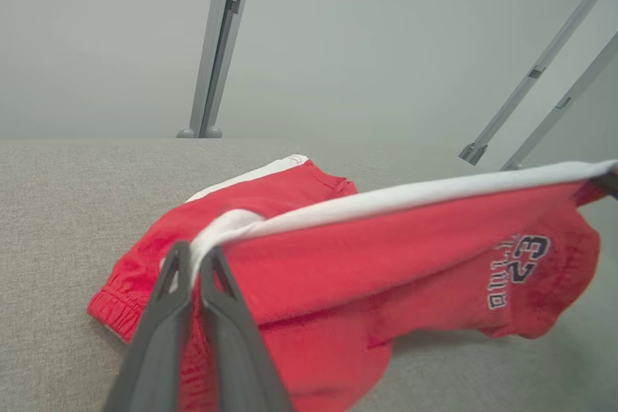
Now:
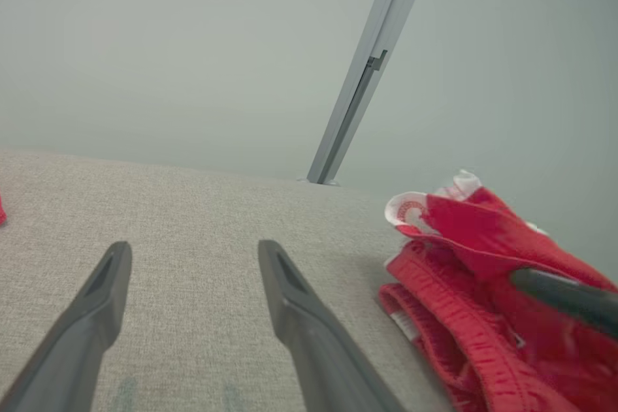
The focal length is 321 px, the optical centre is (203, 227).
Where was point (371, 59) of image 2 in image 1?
[229, 2]
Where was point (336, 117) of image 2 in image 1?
[206, 64]
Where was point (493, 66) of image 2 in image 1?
[341, 3]
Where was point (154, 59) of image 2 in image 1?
out of view
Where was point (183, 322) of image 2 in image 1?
[23, 302]
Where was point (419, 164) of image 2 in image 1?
[289, 103]
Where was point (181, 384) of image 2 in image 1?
[20, 357]
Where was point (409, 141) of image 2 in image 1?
[278, 81]
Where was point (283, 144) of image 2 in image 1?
[160, 96]
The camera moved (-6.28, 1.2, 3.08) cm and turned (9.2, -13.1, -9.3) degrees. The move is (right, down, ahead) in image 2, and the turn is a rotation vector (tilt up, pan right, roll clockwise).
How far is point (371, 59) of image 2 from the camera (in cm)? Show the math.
In image 1: (229, 2)
Lens distortion: too large to triangulate
Depth by eye ≈ 57.5 cm
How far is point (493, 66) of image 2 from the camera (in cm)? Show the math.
In image 1: (341, 3)
Lens distortion: too large to triangulate
Depth by eye ≈ 57.5 cm
